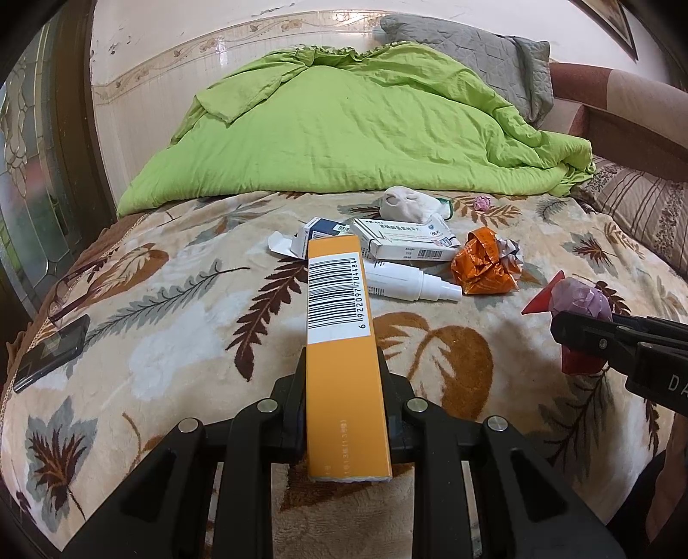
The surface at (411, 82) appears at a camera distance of fifty-seven centimetres.
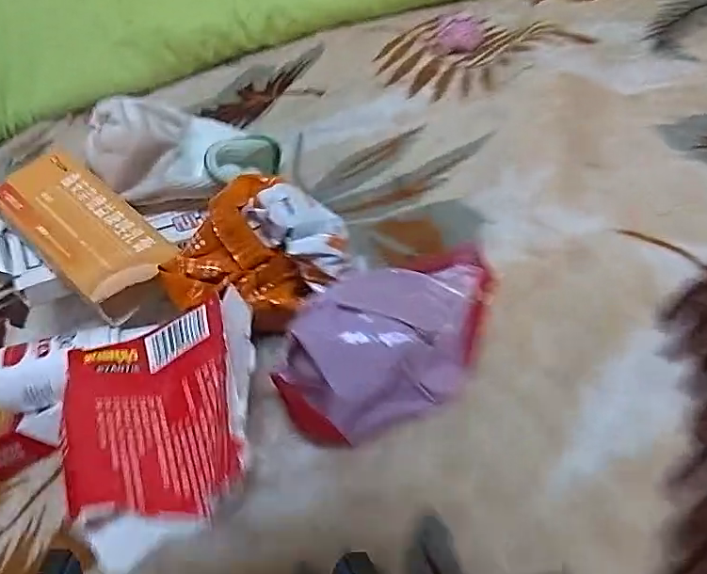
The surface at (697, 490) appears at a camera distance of fourteen centimetres.
